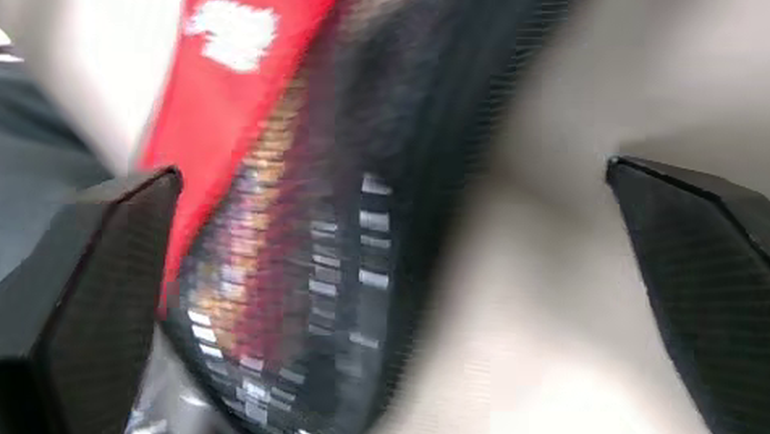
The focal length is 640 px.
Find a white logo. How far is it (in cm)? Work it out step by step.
Location: (240, 33)
Endpoints: (215, 61), (243, 4)
Size in the image = √((243 − 215)² + (61 − 4)²) = 64 px
Real size ≈ 1.7 cm
Depth = focal length × real size / size in the image = 640 × 1.7 / 64 = 17.0 cm
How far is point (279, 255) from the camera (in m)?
0.143
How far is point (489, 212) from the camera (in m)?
0.121
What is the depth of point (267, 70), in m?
0.152
